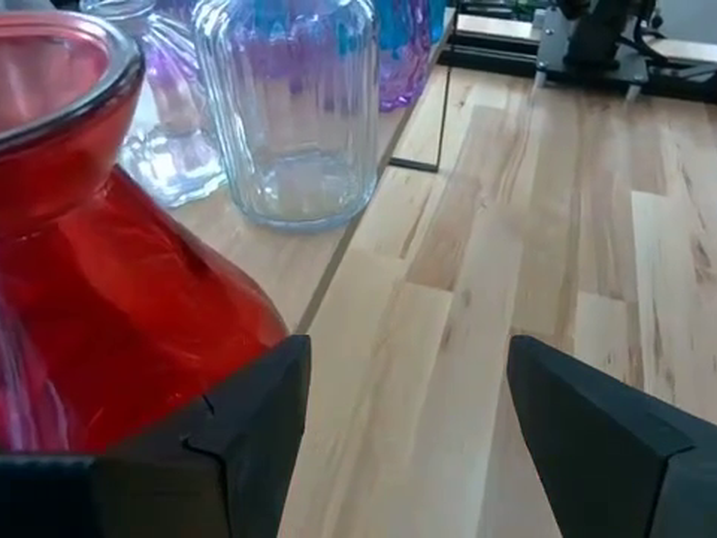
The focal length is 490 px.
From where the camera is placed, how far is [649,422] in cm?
6.5

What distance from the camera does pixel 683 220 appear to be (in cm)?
41.0

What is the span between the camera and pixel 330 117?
0.165 metres

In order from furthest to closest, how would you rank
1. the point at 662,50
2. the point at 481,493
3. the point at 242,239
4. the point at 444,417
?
the point at 662,50 > the point at 444,417 > the point at 481,493 > the point at 242,239

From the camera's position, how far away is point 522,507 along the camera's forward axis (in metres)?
0.253

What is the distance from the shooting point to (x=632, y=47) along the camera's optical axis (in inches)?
22.75

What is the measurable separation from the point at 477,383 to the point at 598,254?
6.44 inches

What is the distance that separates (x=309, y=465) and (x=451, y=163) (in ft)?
1.042

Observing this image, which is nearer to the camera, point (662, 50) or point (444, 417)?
point (444, 417)

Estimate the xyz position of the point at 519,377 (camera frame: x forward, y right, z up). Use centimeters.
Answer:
(9.9, 3.3, -2.3)

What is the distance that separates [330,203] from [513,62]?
51.0 centimetres

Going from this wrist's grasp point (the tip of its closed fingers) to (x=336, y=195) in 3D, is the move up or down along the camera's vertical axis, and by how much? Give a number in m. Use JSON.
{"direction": "up", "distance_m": 0.049}

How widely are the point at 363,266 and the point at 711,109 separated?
0.470 m

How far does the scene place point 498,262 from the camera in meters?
0.379

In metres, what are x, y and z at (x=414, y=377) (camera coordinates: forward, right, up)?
(0.310, 0.036, -0.070)

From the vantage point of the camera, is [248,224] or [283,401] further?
[248,224]

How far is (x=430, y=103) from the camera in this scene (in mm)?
555

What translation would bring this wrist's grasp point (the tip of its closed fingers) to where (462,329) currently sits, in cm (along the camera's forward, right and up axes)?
(22.5, 5.9, -2.2)

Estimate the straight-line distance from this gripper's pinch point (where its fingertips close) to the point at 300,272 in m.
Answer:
0.077

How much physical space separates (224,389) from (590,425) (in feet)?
0.189

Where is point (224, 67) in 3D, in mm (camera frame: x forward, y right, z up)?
(155, -42, 64)

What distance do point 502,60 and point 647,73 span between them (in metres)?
0.167

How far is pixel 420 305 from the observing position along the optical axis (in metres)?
0.350

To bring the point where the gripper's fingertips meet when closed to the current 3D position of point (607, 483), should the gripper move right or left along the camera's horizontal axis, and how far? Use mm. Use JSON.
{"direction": "right", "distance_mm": 23}

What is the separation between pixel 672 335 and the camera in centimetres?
32.6

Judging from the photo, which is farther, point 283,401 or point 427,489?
point 427,489

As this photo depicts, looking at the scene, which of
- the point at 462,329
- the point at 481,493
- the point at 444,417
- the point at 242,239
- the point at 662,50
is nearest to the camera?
the point at 242,239
